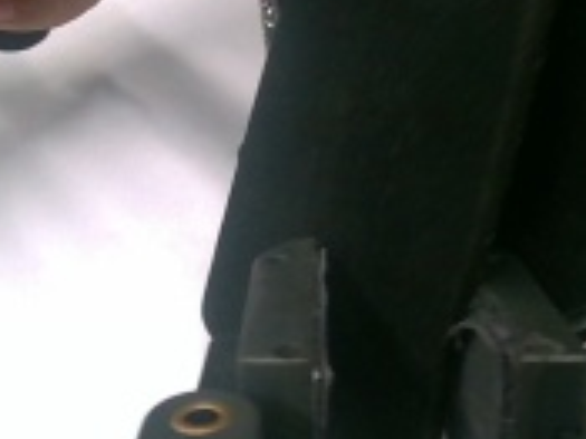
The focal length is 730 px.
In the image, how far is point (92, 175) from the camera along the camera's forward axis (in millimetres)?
224

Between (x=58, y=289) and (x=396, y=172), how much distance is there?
5.16 inches

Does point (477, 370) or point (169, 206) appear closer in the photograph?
point (477, 370)

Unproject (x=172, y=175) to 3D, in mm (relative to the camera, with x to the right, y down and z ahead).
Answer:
(-34, -12, 208)

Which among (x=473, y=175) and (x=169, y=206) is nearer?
(x=473, y=175)

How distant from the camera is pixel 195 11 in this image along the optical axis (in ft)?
0.88

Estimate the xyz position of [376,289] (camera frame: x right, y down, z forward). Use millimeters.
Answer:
(11, 9, 92)

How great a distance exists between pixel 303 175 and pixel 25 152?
17.5 cm

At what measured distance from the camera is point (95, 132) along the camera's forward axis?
0.24 metres

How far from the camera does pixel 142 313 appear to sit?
0.18m

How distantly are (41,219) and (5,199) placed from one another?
0.079 feet

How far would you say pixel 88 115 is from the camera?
25.0cm

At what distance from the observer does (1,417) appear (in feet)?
0.56

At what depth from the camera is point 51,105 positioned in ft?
0.87

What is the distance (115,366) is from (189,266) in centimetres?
3.0

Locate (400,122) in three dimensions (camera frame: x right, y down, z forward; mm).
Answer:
(13, -12, 90)

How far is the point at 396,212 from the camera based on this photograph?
0.09 meters

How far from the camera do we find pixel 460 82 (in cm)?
8.2

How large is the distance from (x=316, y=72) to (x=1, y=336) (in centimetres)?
12.9

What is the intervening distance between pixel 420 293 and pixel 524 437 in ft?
0.07

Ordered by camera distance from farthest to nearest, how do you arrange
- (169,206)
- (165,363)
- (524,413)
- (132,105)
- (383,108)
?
1. (132,105)
2. (169,206)
3. (165,363)
4. (383,108)
5. (524,413)

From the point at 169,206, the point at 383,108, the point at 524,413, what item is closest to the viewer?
the point at 524,413
